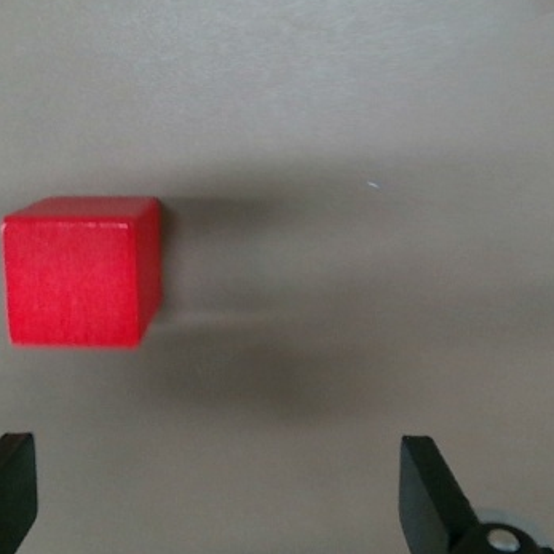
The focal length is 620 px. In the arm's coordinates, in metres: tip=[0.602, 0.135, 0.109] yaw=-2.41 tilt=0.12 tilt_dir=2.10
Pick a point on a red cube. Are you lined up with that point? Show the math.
Red cube: pixel (80, 275)
Going straight down, the gripper lands at: (242, 301)
Offset right in the picture ≈ -0.053 m
Offset up in the picture ≈ 0.031 m
Picture right, in the arm's axes = (cos(yaw), sin(yaw)) = (cos(-2.41), sin(-2.41)) = (-0.744, -0.668)
Picture up, in the arm's axes = (-sin(yaw), cos(yaw)) = (0.668, -0.744)
Move = offset right · picture right + offset up · picture up = -0.053 · (-0.744, -0.668) + 0.031 · (0.668, -0.744) = (0.060, 0.012) m
Target = tip + move = (0.602, 0.135) + (0.060, 0.012) = (0.662, 0.147) m
Length of the move = √(0.060² + 0.012²) = 0.061 m
Lined up (within 0.02 m)? 0.061 ≥ 0.02, so no
